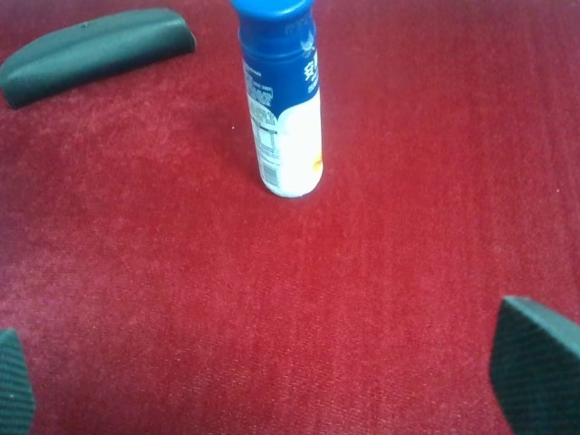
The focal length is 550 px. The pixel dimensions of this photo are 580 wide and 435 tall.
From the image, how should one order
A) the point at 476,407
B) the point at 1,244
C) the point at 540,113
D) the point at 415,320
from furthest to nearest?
the point at 540,113
the point at 1,244
the point at 415,320
the point at 476,407

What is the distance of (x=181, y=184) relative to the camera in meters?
0.463

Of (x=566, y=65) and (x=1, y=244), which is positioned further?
(x=566, y=65)

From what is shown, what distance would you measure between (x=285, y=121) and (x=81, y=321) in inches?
8.03

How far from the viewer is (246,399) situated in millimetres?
367

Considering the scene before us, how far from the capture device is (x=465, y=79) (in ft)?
1.681

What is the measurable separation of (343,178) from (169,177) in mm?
147

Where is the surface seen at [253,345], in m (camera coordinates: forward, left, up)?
(0.386, 0.029, -0.081)

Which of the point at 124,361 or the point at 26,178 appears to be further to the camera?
the point at 26,178

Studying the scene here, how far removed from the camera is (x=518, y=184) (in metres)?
0.447

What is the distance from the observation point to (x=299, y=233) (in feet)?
1.418

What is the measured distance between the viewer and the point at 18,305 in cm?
41.2

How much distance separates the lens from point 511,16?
1.826 feet

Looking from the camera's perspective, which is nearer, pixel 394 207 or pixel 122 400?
pixel 122 400

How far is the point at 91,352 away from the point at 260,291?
0.125m

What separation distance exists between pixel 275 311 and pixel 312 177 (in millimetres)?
109

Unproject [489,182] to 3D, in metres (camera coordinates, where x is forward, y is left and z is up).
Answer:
(0.449, -0.156, 0.037)

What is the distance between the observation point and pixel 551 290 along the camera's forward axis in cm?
39.8

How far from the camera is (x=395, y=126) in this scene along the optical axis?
1.594 feet

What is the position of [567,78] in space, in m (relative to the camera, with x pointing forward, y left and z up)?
(0.508, -0.246, 0.136)

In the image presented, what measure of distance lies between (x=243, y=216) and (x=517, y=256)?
210 mm

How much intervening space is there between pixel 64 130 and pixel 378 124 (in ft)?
0.917

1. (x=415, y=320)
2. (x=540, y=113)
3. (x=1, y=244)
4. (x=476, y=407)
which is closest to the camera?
(x=476, y=407)
